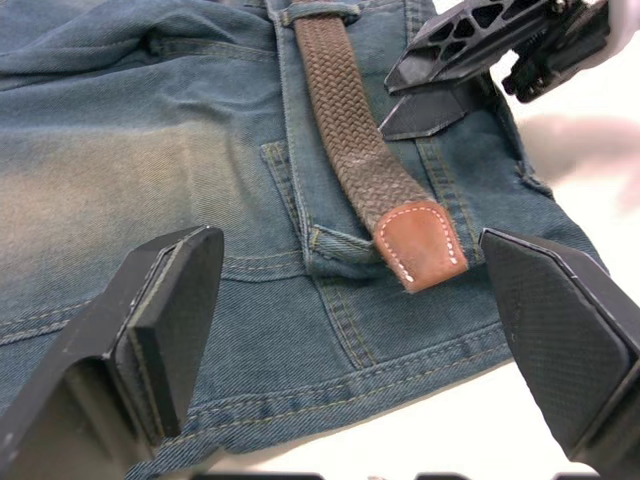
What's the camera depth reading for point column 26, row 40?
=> About 24.0 cm.
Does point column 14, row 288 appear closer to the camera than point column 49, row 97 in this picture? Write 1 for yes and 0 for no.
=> 1
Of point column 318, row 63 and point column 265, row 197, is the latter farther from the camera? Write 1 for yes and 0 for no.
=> 0
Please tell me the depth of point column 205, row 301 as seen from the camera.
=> About 8.4 cm.
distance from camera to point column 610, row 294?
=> About 6.4 cm.
